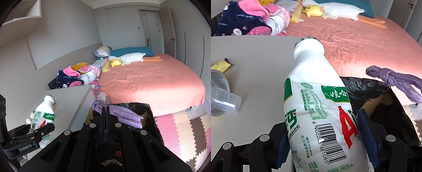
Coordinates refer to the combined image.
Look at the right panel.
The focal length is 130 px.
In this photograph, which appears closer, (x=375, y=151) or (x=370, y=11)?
(x=375, y=151)

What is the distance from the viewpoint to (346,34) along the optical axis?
113.9 centimetres

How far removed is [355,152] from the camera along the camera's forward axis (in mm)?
81

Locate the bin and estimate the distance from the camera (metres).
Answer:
[371, 89], 0.452 metres

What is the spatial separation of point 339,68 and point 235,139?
776mm

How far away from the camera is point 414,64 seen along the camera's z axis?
959 mm

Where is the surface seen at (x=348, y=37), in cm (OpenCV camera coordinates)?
(27.6, -43.0, 110.1)

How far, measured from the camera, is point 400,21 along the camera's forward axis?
86.40 inches

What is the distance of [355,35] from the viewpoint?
3.794 feet

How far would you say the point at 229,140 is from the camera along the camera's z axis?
17.7 centimetres

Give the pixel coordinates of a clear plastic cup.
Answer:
(218, 96)

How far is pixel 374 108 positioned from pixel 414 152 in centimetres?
50.8

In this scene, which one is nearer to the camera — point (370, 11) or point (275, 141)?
point (275, 141)

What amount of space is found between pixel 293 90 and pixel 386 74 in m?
0.17

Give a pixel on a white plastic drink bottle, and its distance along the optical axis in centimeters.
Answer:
(324, 117), 9.0 centimeters

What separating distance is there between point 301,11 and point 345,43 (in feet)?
2.38

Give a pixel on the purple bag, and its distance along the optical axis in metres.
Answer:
(399,82), 0.186 metres

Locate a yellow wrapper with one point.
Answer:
(220, 67)

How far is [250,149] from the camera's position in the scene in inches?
2.57

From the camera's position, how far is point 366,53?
96.5cm

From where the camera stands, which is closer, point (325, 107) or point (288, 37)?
point (325, 107)

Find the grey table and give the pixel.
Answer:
[252, 61]

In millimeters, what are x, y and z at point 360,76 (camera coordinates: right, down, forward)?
(311, -62, 902)
